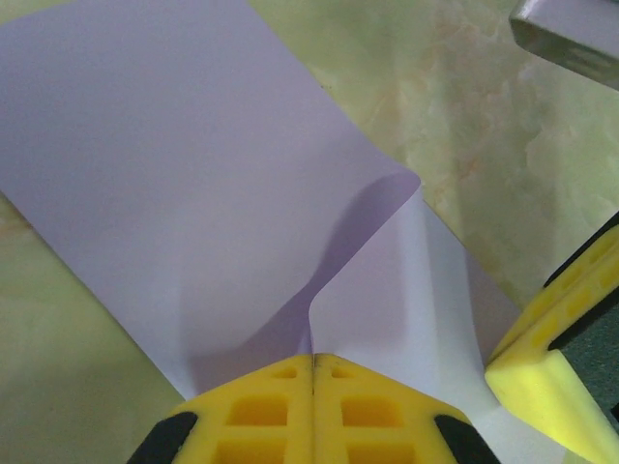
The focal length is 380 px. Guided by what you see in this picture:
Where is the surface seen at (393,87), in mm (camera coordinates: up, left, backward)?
(57, -33, -150)

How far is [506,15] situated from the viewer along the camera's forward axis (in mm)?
197

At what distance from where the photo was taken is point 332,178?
0.414 feet

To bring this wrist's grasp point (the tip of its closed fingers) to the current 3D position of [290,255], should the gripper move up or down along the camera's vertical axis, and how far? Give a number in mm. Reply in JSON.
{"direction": "up", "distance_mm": 23}

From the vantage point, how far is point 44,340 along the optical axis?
3.35 inches

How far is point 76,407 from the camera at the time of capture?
83mm

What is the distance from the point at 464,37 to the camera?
0.178 meters

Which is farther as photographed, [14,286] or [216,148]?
[216,148]

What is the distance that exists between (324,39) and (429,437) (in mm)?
138

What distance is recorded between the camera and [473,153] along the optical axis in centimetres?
15.4

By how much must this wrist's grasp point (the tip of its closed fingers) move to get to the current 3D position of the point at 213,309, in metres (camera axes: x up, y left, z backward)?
(0.009, 0.026, -0.005)

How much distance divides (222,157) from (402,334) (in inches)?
3.02

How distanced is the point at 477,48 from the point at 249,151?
131 millimetres

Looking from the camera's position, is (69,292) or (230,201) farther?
(230,201)

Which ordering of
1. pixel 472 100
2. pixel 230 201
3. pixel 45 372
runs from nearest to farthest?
pixel 45 372, pixel 230 201, pixel 472 100

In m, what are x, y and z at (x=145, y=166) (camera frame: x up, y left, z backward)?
(0.018, 0.046, -0.105)

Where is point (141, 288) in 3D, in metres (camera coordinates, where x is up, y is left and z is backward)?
(-0.014, 0.042, -0.095)

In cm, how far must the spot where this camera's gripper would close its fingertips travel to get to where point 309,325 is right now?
1.3

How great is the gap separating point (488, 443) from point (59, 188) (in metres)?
0.143

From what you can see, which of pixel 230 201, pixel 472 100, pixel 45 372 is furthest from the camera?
pixel 472 100

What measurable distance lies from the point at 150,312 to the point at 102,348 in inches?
0.51

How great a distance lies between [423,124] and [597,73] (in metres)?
0.061

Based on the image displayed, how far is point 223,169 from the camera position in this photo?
11.3cm

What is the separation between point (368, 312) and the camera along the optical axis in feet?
0.374

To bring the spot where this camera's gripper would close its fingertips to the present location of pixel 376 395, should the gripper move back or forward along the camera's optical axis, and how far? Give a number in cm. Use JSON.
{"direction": "back", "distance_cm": 2.5}

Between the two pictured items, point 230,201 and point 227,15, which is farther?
point 227,15

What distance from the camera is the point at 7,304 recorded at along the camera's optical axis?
0.278 feet
